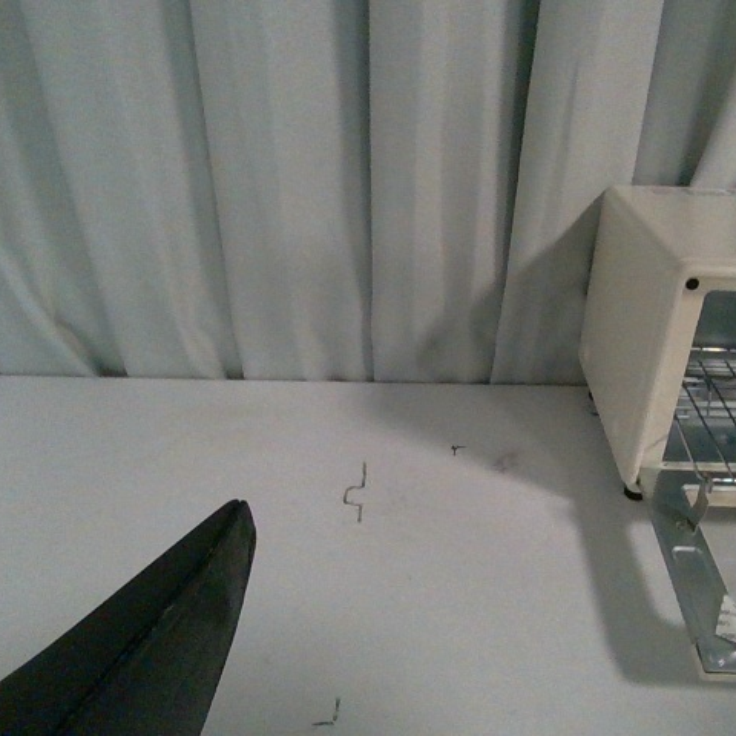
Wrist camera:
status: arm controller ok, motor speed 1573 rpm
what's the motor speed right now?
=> the motor speed is 1573 rpm.
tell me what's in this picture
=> a white toaster oven with its door open sits on the right of a white table with a few dark marks, in front of a pale curtain, with a dark gripper tip at the lower left.
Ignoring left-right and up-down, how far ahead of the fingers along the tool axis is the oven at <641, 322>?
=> Around 30.9 cm
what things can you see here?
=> toaster oven, pale curtain, white table, dark gripper tip
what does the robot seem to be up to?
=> it may be doing something with the open toaster oven, but it isn't touching it here.
